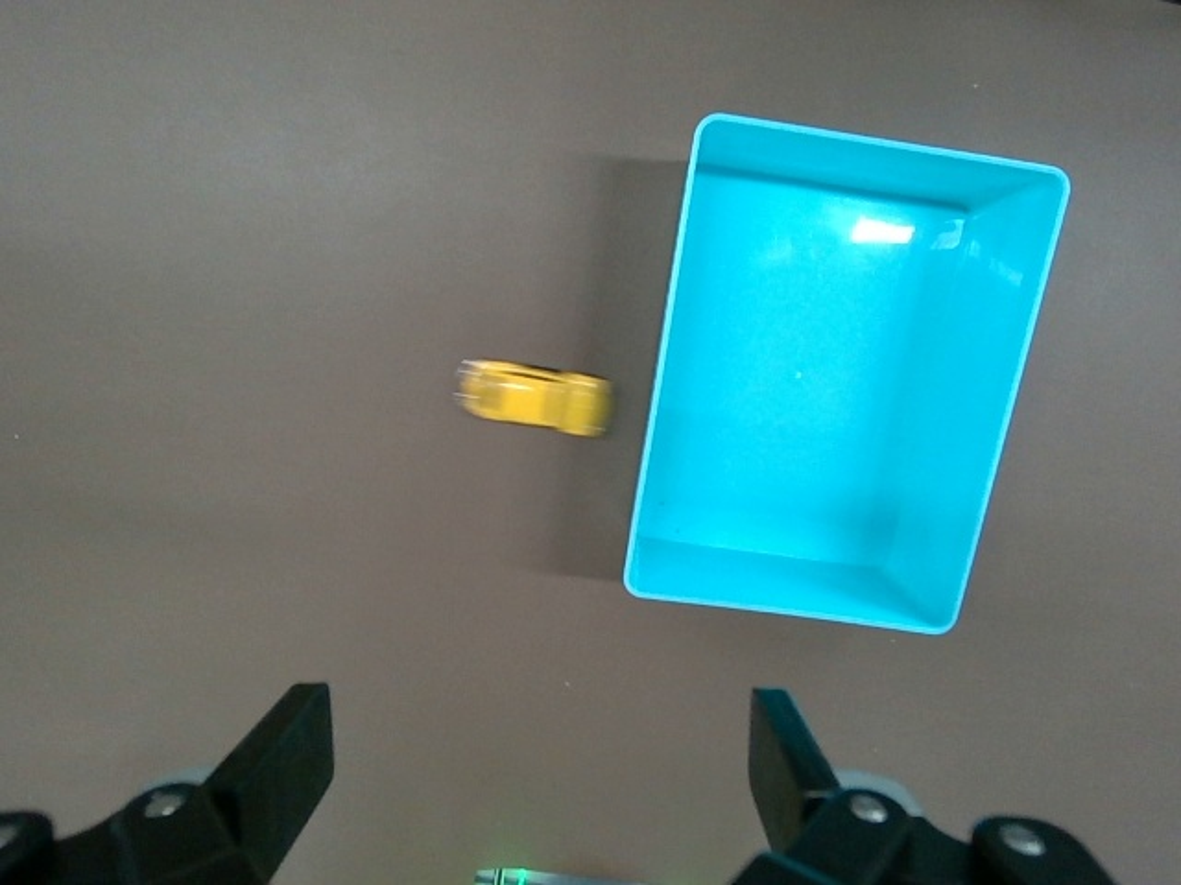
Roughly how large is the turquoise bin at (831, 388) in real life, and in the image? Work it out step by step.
Actual size ~ 32.1 cm
Edges: (808, 616), (884, 141)
Size in pixels = sqrt((884 - 808)**2 + (616 - 141)**2) = 481 px
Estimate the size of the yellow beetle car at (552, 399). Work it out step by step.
Actual size ~ 12.4 cm
Edges: (458, 384), (611, 409)
Size in pixels = sqrt((611 - 458)**2 + (409 - 384)**2) = 155 px
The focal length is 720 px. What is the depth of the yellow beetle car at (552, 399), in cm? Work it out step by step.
Distance = focal length * actual size / size in pixels = 720 * 12.4 / 155 = 57.6 cm
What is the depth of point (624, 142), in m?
0.535
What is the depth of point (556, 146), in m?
0.535
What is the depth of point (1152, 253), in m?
0.553
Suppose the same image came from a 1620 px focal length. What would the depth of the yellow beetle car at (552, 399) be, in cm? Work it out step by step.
Distance = focal length * actual size / size in pixels = 1620 * 12.4 / 155 = 129.6 cm
